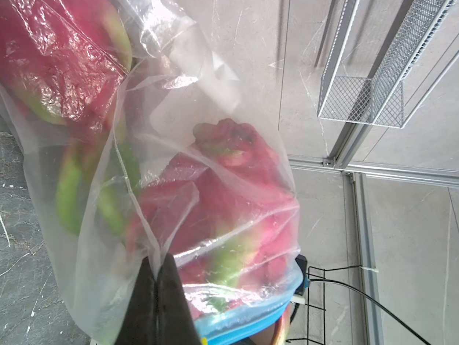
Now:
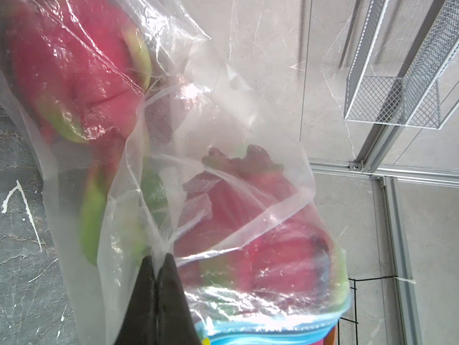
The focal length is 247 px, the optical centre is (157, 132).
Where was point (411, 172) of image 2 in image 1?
[378, 169]
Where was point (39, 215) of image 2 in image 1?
[7, 209]
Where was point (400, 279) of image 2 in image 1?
[365, 268]
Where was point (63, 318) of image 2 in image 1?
[33, 314]
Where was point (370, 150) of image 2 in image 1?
[342, 147]
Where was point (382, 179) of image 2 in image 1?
[352, 175]
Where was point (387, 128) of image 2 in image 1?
[357, 126]
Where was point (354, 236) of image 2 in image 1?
[325, 229]
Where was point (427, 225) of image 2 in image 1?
[390, 218]
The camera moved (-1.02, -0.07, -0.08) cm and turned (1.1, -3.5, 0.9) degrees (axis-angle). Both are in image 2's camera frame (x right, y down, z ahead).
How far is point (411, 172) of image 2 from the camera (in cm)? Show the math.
Match in image 1: (378, 169)
Lens distortion: small
Without the rotation = (378, 169) rotated by (-1.1, 3.5, -0.9) degrees = (408, 172)
Parallax in x = 408 - 411 = -3 px, too small to triangulate
Depth by eye: about 72.4 cm
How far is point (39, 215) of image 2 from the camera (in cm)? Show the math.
Match in image 1: (7, 209)
Lens distortion: small, but non-square pixels can throw off triangulation
Depth by eye: about 22.6 cm
